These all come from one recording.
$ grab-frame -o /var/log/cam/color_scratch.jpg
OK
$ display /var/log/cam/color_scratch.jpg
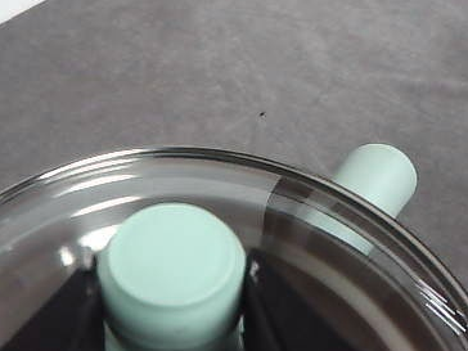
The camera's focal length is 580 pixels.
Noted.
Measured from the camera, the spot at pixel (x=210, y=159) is 20 cm away.
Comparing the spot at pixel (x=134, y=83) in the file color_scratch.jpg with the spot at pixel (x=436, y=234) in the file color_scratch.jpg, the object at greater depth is the spot at pixel (x=134, y=83) in the file color_scratch.jpg.
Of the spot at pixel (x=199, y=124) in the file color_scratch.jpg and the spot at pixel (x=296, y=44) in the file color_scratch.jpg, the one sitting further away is the spot at pixel (x=296, y=44) in the file color_scratch.jpg.
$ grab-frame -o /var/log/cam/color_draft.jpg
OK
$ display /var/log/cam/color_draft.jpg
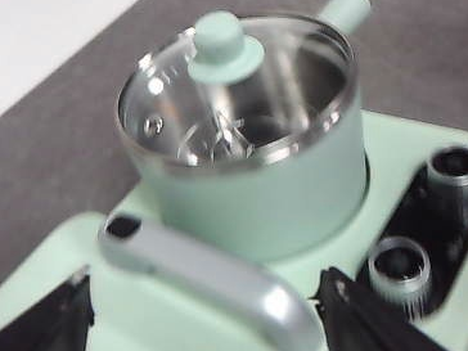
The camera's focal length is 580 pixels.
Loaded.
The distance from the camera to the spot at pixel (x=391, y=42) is 61 cm.
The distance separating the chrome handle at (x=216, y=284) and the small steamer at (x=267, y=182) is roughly 7 cm.
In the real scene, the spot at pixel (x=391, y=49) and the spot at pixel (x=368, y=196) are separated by 26 cm, point to point.
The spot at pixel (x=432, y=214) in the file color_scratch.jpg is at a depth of 41 cm.
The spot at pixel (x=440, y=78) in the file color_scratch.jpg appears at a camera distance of 53 cm.
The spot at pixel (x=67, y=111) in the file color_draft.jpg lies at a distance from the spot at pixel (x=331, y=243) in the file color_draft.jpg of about 41 cm.
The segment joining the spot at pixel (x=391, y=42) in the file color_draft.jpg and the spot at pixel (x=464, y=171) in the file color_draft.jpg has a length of 28 cm.
